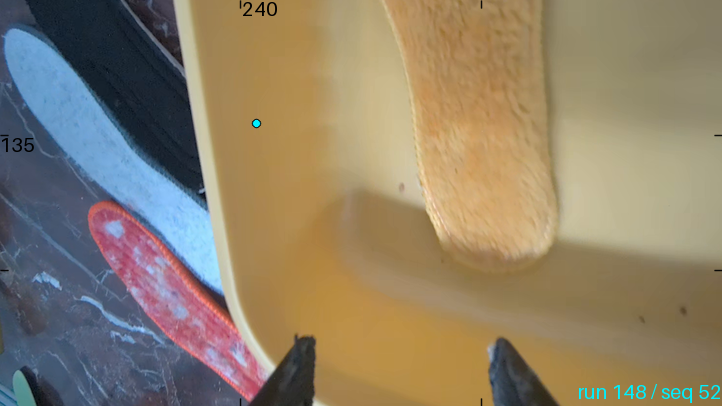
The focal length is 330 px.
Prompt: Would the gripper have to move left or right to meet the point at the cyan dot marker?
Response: Hmm, left.

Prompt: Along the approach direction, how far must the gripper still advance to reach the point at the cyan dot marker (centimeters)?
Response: Looks like 5.8 cm.

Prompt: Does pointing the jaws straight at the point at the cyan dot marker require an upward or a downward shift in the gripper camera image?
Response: Up, in the camera frame.

